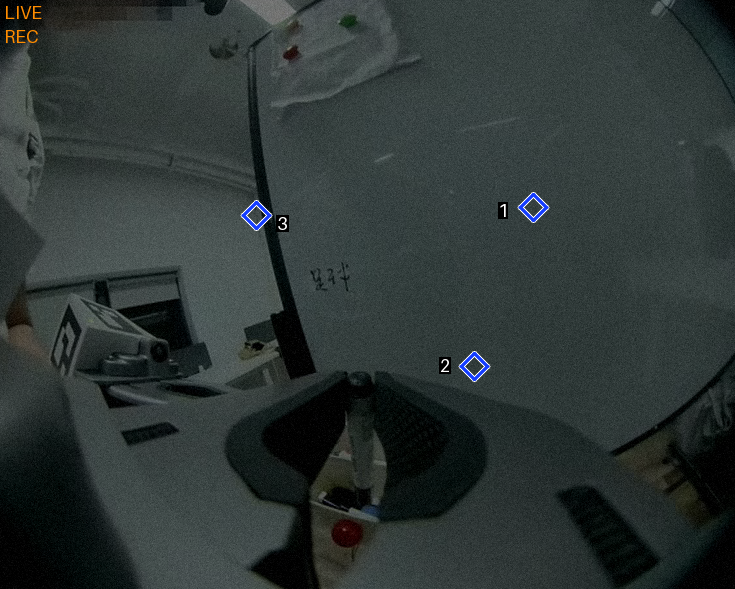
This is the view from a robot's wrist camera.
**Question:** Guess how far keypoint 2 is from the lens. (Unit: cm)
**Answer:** 17.1

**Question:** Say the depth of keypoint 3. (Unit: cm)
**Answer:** 236.1

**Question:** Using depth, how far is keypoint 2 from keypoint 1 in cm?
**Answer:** 15.4

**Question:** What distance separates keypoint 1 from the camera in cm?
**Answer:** 12.7

